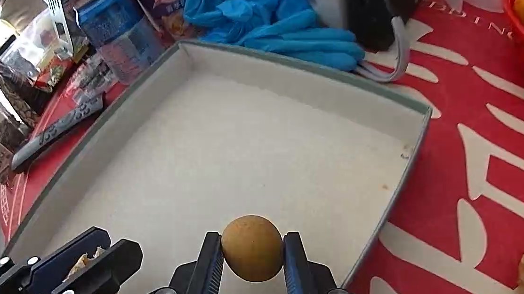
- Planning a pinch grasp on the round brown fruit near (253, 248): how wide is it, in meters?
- 0.024 meters, roughly.
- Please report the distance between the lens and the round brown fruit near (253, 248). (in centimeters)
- The round brown fruit near (253, 248) sits about 10.6 centimeters away.
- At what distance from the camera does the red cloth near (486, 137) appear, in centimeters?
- It's roughly 13.9 centimeters from the lens.
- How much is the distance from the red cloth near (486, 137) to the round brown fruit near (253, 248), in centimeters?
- approx 15.8 centimeters
